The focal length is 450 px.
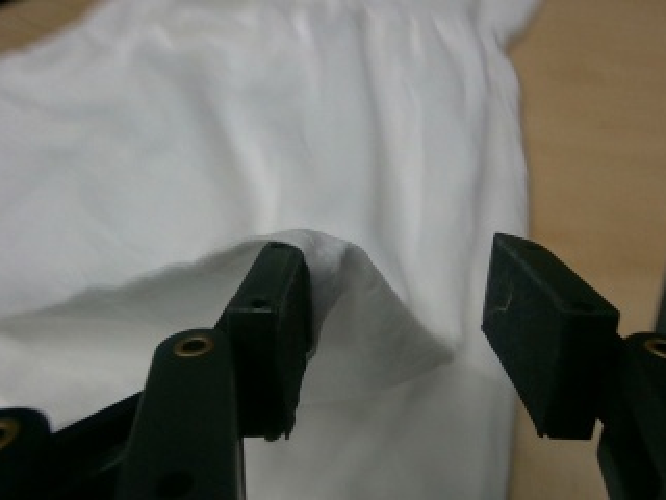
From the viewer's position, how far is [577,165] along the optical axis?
0.255 m

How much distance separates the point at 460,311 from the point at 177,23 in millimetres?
371

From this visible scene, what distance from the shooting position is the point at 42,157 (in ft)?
1.024

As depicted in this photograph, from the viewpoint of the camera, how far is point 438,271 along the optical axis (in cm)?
20.8

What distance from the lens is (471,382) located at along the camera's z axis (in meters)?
0.173

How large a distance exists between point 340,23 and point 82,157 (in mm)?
219

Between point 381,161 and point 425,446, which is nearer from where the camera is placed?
point 425,446

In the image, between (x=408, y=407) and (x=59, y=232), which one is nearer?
(x=408, y=407)

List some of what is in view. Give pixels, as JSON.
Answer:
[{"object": "dress", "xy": [352, 282]}]

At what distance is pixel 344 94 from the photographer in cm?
30.5

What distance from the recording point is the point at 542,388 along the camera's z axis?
7.7cm

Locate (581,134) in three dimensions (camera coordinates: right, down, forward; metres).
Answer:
(0.155, -0.072, 0.272)

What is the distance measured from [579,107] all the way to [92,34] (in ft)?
1.364

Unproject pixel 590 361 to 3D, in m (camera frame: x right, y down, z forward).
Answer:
(0.042, 0.018, 0.071)

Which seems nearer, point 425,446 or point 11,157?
point 425,446

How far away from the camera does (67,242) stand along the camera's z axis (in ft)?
0.817

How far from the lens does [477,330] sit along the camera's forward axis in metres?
0.188

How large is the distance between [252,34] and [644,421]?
1.299 ft
